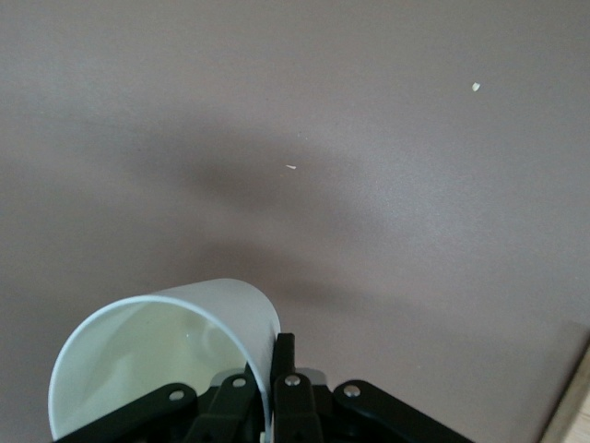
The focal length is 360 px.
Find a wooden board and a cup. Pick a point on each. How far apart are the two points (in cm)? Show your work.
Wooden board: pixel (568, 426), depth ~ 23.4 cm
Cup: pixel (182, 334), depth ~ 20.9 cm
Offset across the image ~ 25.5 cm
Depth offset = 23.4 - 20.9 = 2.5 cm
Total distance = sqrt(offset across the image**2 + depth offset**2) = sqrt(25.5**2 + 2.5**2) = 25.6 cm
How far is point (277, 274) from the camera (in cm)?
24.5
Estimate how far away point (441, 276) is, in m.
0.24
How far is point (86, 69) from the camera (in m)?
0.24
